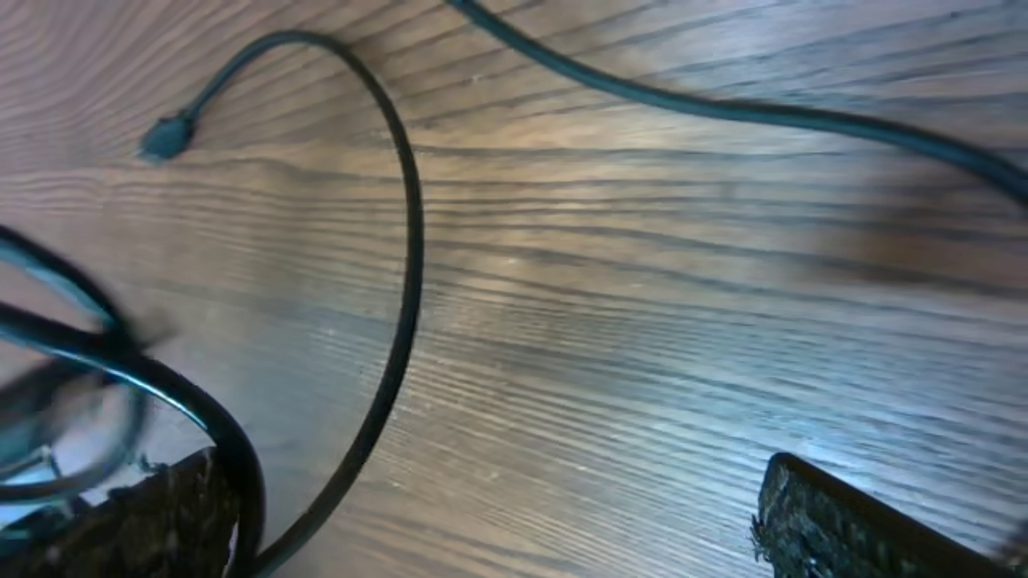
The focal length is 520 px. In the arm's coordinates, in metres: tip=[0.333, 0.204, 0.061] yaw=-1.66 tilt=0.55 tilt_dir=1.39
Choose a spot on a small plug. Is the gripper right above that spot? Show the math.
Small plug: at (166, 138)
Going straight down, the gripper lands at: (640, 327)
Error right in the picture ≈ -0.245 m
Error up in the picture ≈ 0.040 m
Picture right, in the arm's axes = (cos(yaw), sin(yaw)) = (cos(-1.66), sin(-1.66)) = (-0.089, -0.996)
Picture up, in the arm's axes = (-sin(yaw), cos(yaw)) = (0.996, -0.089)
Move = error right * picture right + error up * picture up = -0.245 * (-0.089, -0.996) + 0.040 * (0.996, -0.089) = (0.062, 0.240) m
Goal = tip + move = (0.333, 0.204) + (0.062, 0.240) = (0.395, 0.444) m
Distance to move = sqrt(0.062^2 + 0.240^2) = 0.248 m
Lined up (within 0.02 m)? 0.248 >= 0.02, so no
